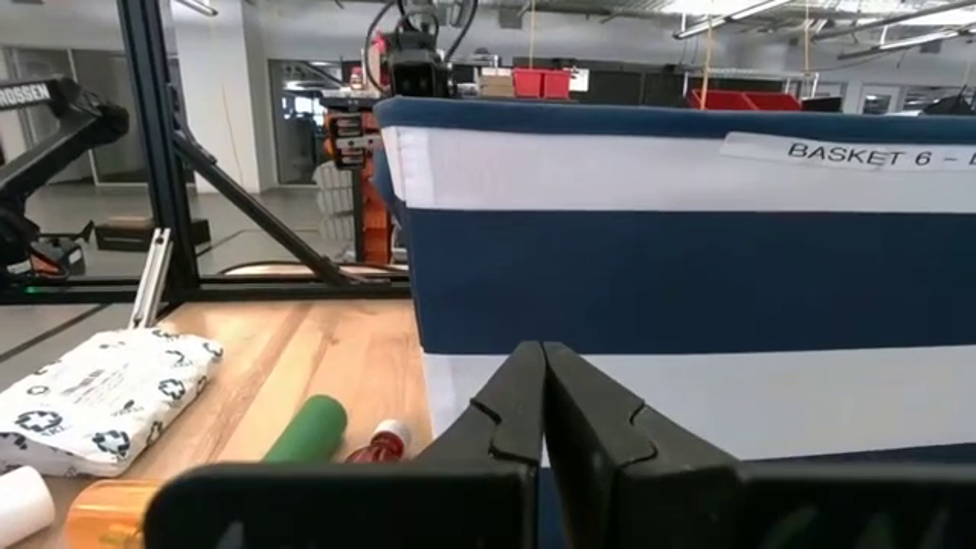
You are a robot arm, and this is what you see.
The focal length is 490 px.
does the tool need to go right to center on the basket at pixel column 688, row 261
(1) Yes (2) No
(1)
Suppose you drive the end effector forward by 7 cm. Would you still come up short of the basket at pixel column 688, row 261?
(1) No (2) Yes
(2)
